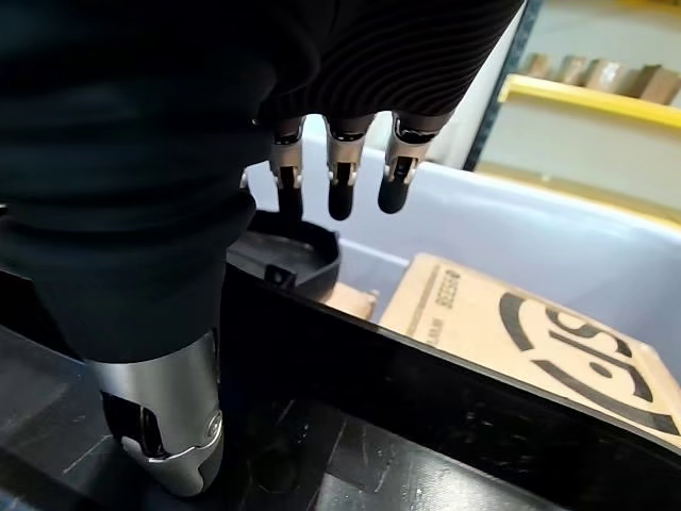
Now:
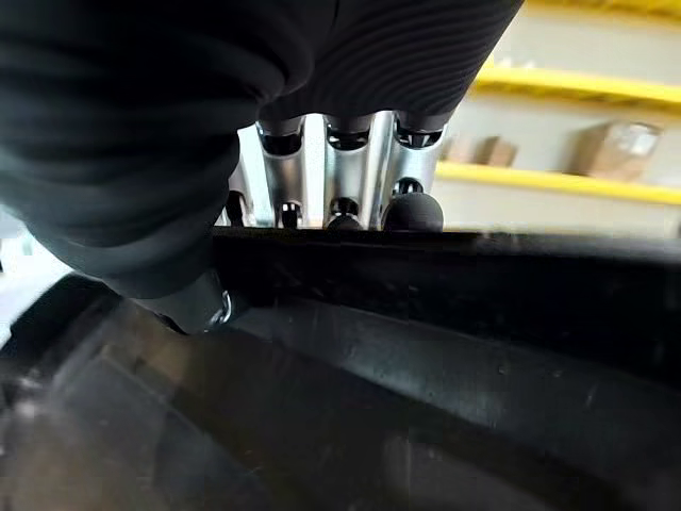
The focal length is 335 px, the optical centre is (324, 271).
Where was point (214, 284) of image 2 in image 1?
on the gripper
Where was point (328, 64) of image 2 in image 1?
on the gripper
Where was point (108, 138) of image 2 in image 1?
on the gripper
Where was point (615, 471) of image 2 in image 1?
out of view
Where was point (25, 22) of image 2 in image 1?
on the gripper
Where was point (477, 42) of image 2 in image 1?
on the gripper
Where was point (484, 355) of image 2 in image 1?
out of view
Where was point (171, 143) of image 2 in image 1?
on the gripper
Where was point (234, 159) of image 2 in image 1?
on the gripper
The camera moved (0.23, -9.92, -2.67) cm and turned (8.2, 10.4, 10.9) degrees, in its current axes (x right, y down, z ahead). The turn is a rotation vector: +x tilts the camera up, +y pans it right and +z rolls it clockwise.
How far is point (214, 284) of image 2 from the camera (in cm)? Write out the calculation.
Match in image 1: it moves with the camera, so can't triangulate
Depth ≈ 10.2 cm
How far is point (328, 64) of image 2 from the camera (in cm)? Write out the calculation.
Match in image 1: it moves with the camera, so can't triangulate
Depth ≈ 6.9 cm
